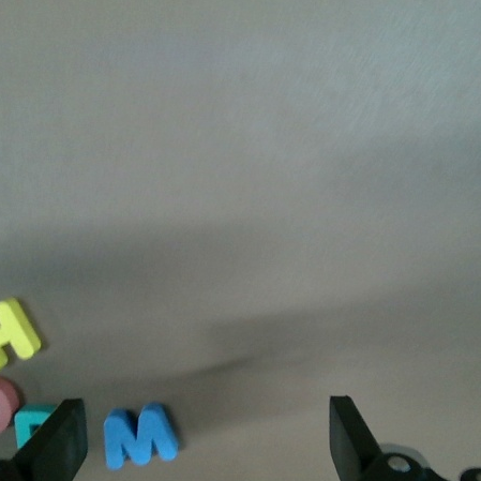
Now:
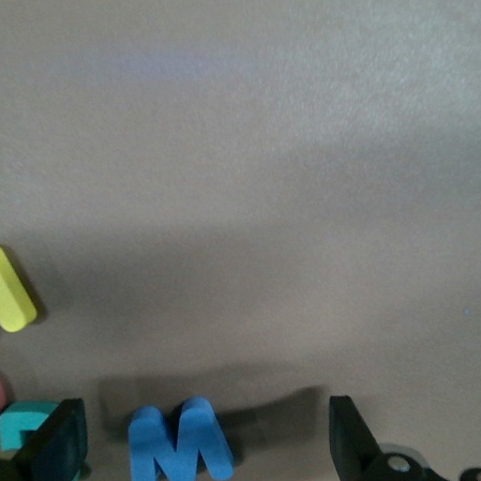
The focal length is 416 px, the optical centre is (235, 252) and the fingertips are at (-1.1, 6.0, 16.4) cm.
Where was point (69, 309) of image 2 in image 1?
[64, 340]
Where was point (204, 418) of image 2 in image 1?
[156, 418]
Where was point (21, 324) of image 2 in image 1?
[31, 353]
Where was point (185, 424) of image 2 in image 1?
[143, 422]
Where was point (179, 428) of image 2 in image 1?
[138, 425]
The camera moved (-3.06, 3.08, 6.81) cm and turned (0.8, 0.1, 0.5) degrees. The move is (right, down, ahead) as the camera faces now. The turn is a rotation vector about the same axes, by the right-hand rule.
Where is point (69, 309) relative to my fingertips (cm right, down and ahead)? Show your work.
Match in image 1: (64, 340)
Lens distortion: small
With the camera's turn undone = (64, 340) rotated by (-0.8, -0.1, -0.5) degrees = (63, 348)
Shift in y = 348 - 309 = 39 px
Pixels from centre = 348 - 252 = 96 px
Depth = (focal length * move down - pixels from centre * move ahead) / shift = (416 * 3.08 - 96 * 6.81) / 39 = (1281.28 - 653.76) / 39 = 627.52 / 39 = 16.1 cm
Right of the camera = (x - centre x) * depth / focal length = (69 - 235) * 16.1 / 416 = -6.4 cm
Down from the camera = (y - centre y) * depth / focal length = (309 - 252) * 16.1 / 416 = 2.2 cm
From the fingertips = (right, down, depth) - fingertips = (-6.4, 2.2, 16.1) - (-1.1, 6.0, 16.4) = (-5.3, -3.8, -0.3) cm
Would closing now pinch that exact spot? no
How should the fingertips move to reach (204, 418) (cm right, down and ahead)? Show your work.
Match in image 1: (156, 418)
Lens distortion: small
With the camera's turn undone = (156, 418) rotated by (-0.8, -0.1, -0.5) degrees = (156, 426)
Shift in x = 156 - 204 = -48 px
Pixels from centre = 156 - 235 = -79 px
Depth = (focal length * move right - pixels from centre * move ahead) / shift = (416 * (-3.06) - (-79) * 6.81) / (-48) = (-1272.96 - (-537.99)) / (-48) = -734.97 / (-48) = 15.3 cm
Right of the camera = (x - centre x) * depth / focal length = (204 - 235) * 15.3 / 416 = -1.1 cm
Down from the camera = (y - centre y) * depth / focal length = (418 - 252) * 15.3 / 416 = 6.1 cm
From the fingertips = (right, down, depth) - fingertips = (-1.1, 6.1, 15.3) - (-1.1, 6.0, 16.4) = (0.0, 0.1, -1.1) cm
Would closing now pinch that exact spot? yes
